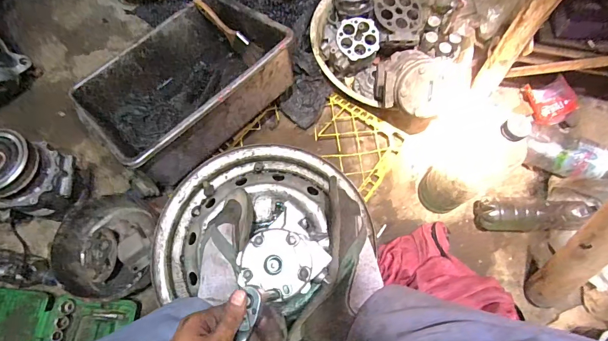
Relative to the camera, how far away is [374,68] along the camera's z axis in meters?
0.795

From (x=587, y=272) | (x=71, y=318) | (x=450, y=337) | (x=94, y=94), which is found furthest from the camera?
(x=94, y=94)

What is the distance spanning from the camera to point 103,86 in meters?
0.750

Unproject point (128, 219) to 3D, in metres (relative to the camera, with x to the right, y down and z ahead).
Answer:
(-0.366, 0.102, 0.746)

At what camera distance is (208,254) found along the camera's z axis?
1.646ft

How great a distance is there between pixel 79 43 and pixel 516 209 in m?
1.053

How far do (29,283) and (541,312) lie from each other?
3.149 feet

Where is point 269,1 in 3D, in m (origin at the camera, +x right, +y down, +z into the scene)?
(-0.086, -0.421, 0.894)

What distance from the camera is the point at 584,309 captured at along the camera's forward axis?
2.195ft

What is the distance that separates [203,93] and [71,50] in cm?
39.6

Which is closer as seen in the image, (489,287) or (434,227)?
(489,287)

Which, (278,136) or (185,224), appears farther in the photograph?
(278,136)

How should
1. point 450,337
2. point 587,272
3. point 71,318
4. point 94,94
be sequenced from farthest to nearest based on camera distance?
point 94,94 > point 71,318 > point 587,272 > point 450,337

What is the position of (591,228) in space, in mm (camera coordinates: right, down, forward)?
(424, 86, 525)

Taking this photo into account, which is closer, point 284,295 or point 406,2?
point 284,295

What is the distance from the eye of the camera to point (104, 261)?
67.4cm

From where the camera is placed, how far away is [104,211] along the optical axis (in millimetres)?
738

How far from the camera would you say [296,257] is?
45.3 cm

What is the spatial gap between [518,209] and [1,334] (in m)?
0.978

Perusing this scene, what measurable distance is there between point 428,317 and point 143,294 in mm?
515

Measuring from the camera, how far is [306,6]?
903mm

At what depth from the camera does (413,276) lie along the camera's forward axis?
66.3cm

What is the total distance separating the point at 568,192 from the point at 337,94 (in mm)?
515
